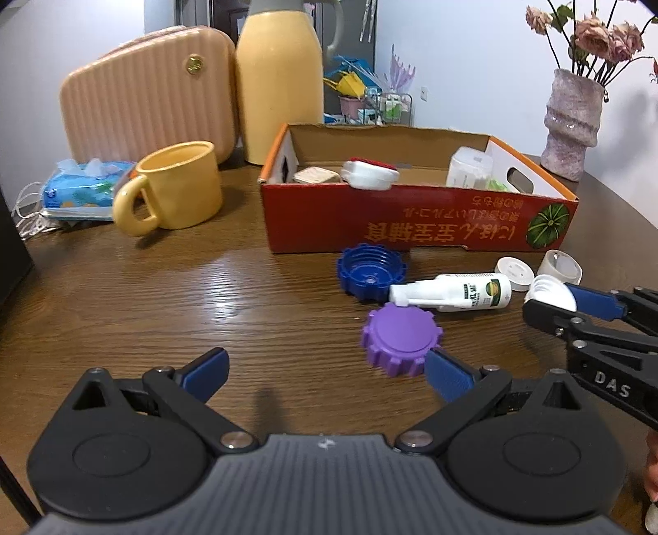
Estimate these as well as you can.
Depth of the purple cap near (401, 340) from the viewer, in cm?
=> Roughly 18.5 cm from the viewpoint.
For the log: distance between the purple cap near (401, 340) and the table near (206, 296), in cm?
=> Roughly 15.8 cm in a straight line.
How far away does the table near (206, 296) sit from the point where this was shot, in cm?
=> 24.1 cm.
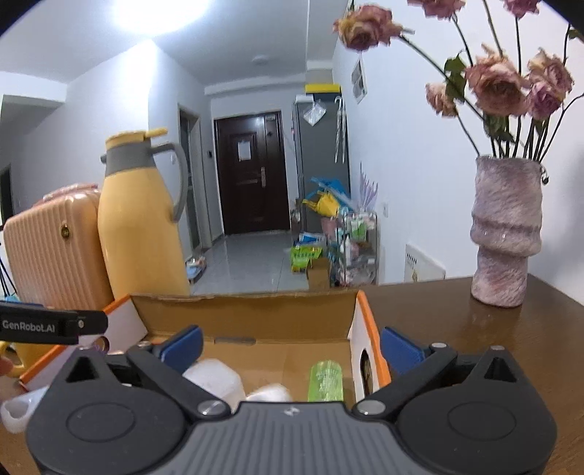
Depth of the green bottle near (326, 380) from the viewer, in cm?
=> Roughly 22.5 cm from the viewpoint.
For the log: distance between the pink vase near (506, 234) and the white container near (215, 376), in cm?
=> Roughly 41.5 cm in a straight line.
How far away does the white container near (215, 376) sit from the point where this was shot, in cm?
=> 16.6 cm.
